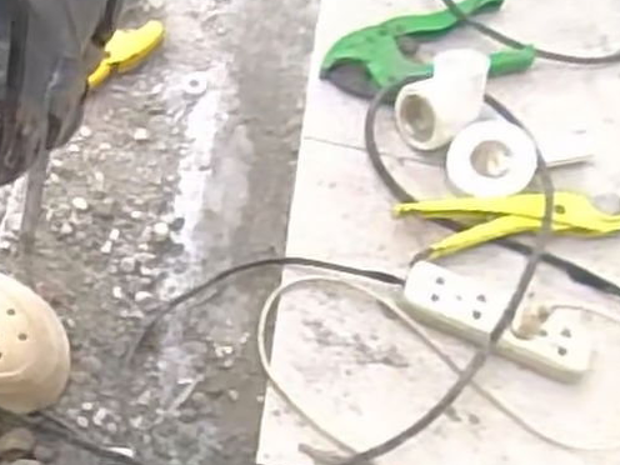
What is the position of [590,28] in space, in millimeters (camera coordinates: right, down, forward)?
(259, -194, 1006)

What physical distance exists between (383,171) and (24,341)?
1.135 ft

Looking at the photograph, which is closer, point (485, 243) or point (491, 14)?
point (485, 243)

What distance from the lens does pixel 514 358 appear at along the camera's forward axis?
2.573ft

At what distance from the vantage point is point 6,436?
2.243 feet

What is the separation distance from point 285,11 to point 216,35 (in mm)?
69

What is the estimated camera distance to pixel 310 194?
2.739ft

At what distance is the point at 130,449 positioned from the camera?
2.329 feet

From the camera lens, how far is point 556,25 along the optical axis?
0.996m

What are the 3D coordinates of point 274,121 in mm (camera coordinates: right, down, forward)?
(-34, -100, 878)

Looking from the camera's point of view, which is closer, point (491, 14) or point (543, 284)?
point (543, 284)

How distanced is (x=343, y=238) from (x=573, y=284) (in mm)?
185

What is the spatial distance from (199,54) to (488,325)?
14.50 inches

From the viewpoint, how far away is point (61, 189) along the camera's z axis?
0.818 meters

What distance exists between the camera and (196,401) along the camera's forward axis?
73.6 centimetres

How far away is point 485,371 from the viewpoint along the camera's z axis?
2.554 ft

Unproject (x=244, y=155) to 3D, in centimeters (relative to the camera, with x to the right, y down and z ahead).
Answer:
(-6.0, -6.9, 86.3)

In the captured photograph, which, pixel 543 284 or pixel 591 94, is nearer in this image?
pixel 543 284

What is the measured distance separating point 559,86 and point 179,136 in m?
0.347

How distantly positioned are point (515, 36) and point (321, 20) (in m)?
0.181

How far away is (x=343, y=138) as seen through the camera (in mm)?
870
